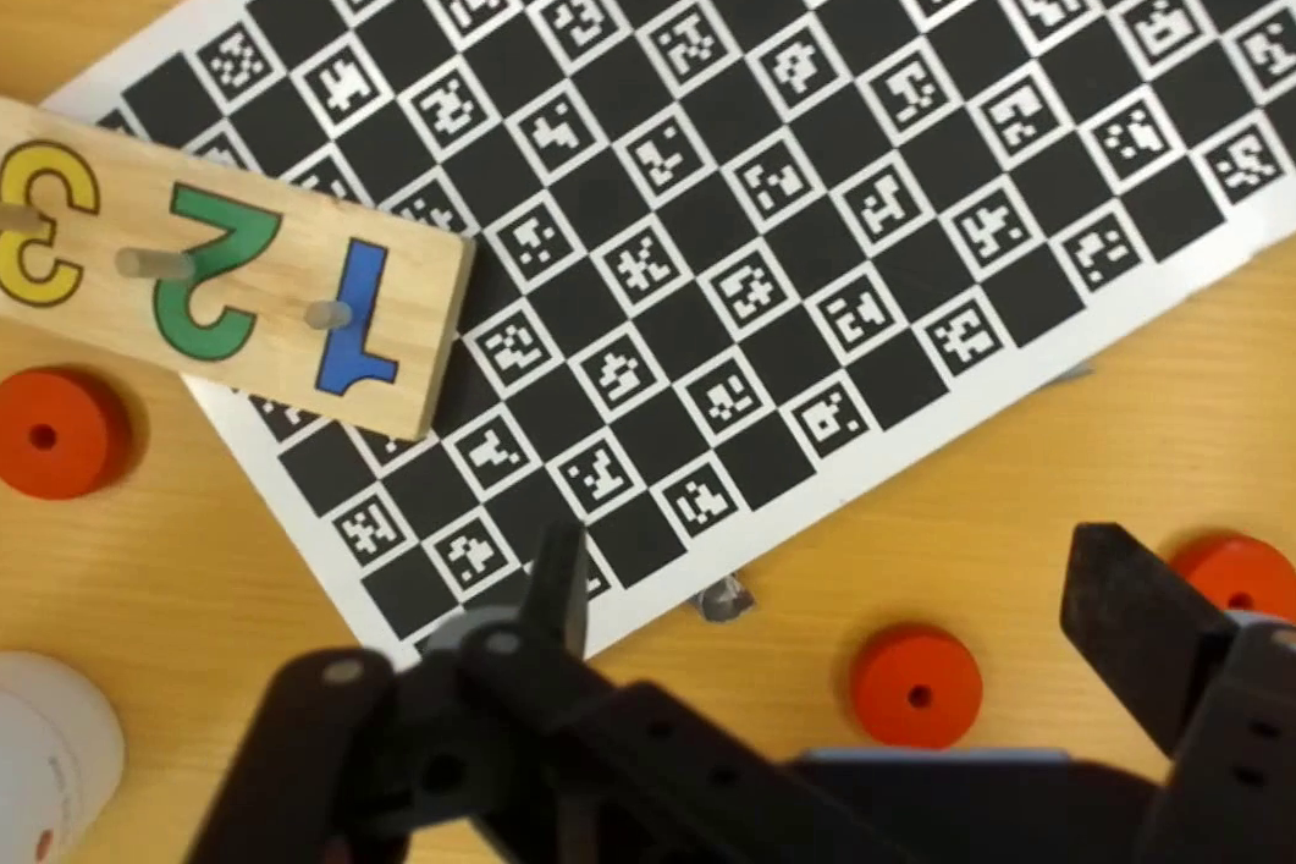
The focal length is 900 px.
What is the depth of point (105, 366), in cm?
25.0
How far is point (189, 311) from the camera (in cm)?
22.4
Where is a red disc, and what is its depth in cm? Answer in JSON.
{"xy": [1229, 566], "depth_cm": 24.9}
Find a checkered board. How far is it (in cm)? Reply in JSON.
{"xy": [833, 199], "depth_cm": 22.8}
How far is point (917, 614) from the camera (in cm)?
26.2
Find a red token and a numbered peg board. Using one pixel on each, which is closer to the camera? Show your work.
Red token: at (51, 416), depth ≈ 24.2 cm
Numbered peg board: at (291, 248), depth ≈ 22.0 cm
Comparison: 22.0 < 24.2
Closer: numbered peg board
